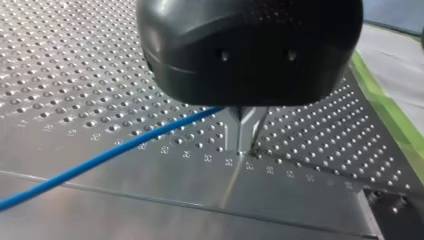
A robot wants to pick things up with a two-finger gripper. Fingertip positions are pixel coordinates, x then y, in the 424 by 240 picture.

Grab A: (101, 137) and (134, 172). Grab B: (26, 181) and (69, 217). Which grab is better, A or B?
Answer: A

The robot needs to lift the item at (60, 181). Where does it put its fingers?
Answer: [[117, 139], [137, 161]]

